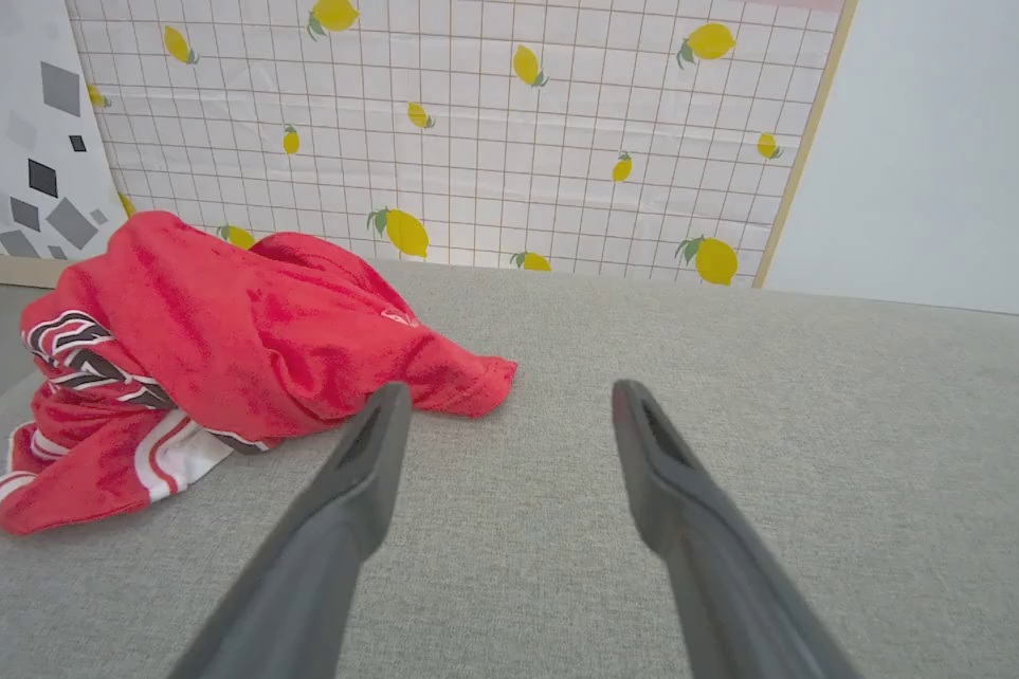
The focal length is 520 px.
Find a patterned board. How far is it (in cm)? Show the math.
Position in the image: (563, 135)
Endpoints: (106, 142), (799, 142)
Size in the image = 799 − 106 = 693 px
True size ≈ 124.2 cm
Distance = focal length × true size / size in the image = 520 × 124.2 / 693 = 93.2 cm
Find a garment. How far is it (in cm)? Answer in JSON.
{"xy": [216, 347], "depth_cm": 22.5}
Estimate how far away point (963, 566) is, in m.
0.220
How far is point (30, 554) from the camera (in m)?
0.211
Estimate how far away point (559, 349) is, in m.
0.348
